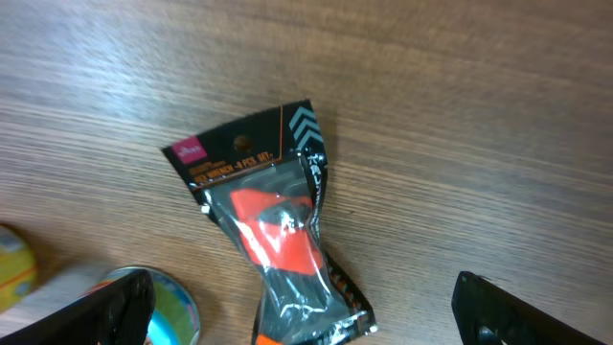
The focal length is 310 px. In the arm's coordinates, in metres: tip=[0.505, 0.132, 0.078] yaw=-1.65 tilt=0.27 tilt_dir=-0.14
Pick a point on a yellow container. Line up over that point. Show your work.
Yellow container: at (17, 263)
Spot straight below the gripper: (301, 216)
Gap right in the image ~ -0.164 m
Gap up in the image ~ -0.031 m
Image right, in the arm's axes = (cos(yaw), sin(yaw)) = (cos(-1.65), sin(-1.65)) = (-0.079, -0.997)
Image up, in the arm's axes = (-sin(yaw), cos(yaw)) = (0.997, -0.079)
Move = gap right * image right + gap up * image up = -0.164 * (-0.079, -0.997) + (-0.031) * (0.997, -0.079) = (-0.018, 0.166) m
Goal = tip + move = (0.505, 0.132) + (-0.018, 0.166) = (0.487, 0.298) m
Length of the move = sqrt((-0.018)**2 + 0.166**2) = 0.167 m
Lined up to begin with (within 0.02 m)? 0.167 >= 0.02, so no
